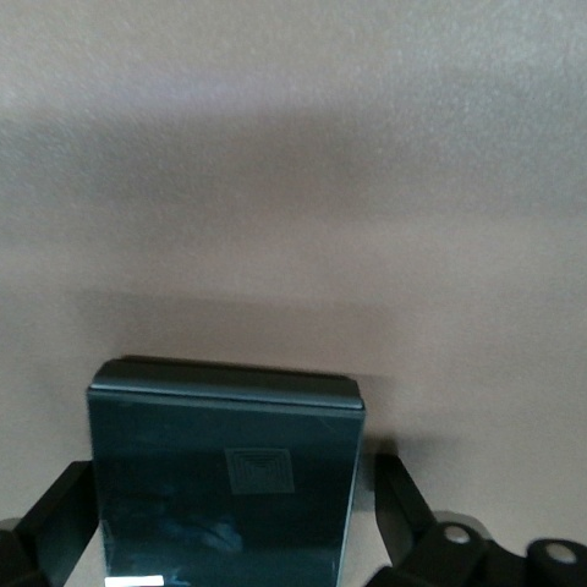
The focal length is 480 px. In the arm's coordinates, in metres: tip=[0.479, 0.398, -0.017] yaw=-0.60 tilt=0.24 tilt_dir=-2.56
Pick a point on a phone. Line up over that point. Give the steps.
Phone: pixel (226, 484)
Going straight down, the gripper lands at: (237, 467)
Gap right in the image ≈ 0.003 m
Gap up in the image ≈ 0.020 m (as if seen from straight overhead; perspective puts the point's pixel below the landing spot)
Image right, in the arm's axes = (cos(yaw), sin(yaw)) = (cos(-0.60), sin(-0.60)) = (0.825, -0.565)
Image up, in the arm's axes = (-sin(yaw), cos(yaw)) = (0.565, 0.825)
Move = gap right · image right + gap up · image up = 0.003 · (0.825, -0.565) + 0.020 · (0.565, 0.825) = (0.014, 0.015) m
New position = tip + move = (0.479, 0.398) + (0.014, 0.015) = (0.493, 0.413) m
Distance to move = √(0.014² + 0.015²) = 0.021 m
Already lined up (within 0.02 m)? 0.021 ≥ 0.02, so no
